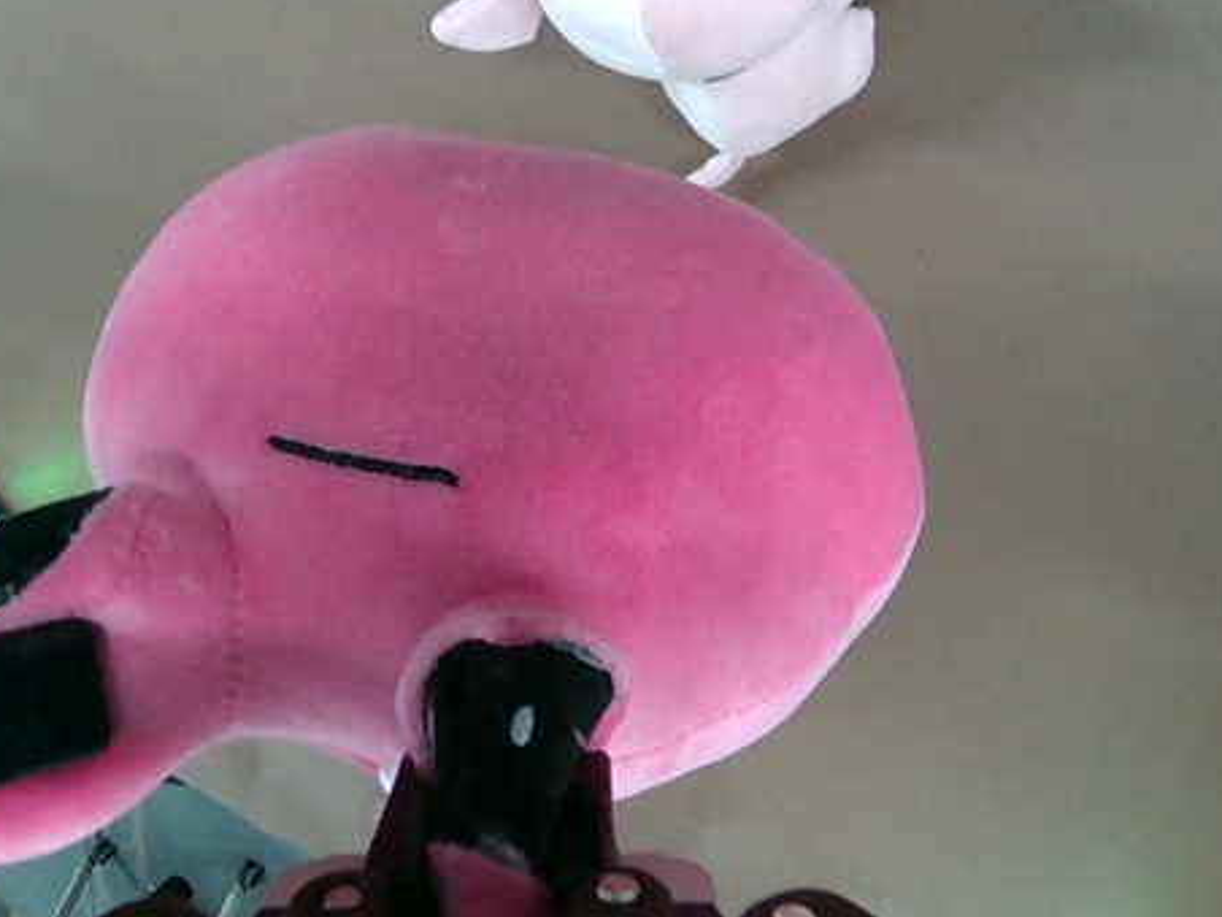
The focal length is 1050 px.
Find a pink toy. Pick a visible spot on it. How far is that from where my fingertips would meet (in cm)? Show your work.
Where the fingertips would meet: pixel (505, 807), depth ≈ 16.4 cm
Pink toy: pixel (433, 393), depth ≈ 17.4 cm
Ahead = object depth − fingertip depth = 17.4 − 16.4 = 1.0 cm
Right of the fingertips ≈ -1.2 cm
Down from the fingertips ≈ -6.5 cm
Straight-line distance = √(ahead² + right² + down²) = √(1.0² + (-1.2)² + (-6.5)²) = 6.7 cm
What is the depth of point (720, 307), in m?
0.184
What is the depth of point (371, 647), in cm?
17.2
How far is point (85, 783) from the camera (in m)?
0.160
